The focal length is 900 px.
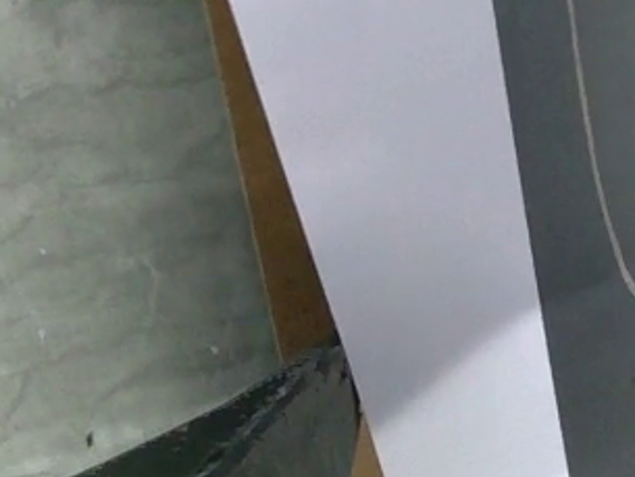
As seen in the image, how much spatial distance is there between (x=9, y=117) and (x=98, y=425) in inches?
2.04

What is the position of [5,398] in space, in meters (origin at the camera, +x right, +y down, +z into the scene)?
(-0.044, 0.024, 0.146)

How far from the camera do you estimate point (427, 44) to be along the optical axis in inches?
5.17

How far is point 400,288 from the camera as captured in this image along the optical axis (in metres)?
0.148

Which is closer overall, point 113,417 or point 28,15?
point 28,15

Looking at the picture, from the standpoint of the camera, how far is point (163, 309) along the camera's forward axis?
14.6 centimetres

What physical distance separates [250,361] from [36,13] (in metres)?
0.062

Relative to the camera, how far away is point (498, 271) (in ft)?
0.502

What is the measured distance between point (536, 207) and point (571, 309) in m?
0.025

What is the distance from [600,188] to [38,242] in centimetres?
8.8

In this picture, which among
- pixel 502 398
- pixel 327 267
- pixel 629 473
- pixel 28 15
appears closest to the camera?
pixel 28 15

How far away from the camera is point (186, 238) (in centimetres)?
14.1

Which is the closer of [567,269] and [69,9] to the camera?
[69,9]

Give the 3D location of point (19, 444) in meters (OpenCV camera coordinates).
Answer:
(-0.044, 0.031, 0.150)

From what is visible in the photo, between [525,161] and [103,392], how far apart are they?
75 mm

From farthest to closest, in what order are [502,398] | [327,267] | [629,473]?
1. [629,473]
2. [502,398]
3. [327,267]

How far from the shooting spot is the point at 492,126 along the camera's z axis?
14.0cm

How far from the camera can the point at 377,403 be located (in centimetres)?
15.7

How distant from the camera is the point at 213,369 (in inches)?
6.02

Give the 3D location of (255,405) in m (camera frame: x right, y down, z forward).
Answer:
(-0.007, 0.020, 0.113)

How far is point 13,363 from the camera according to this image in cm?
14.4

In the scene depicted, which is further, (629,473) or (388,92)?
(629,473)
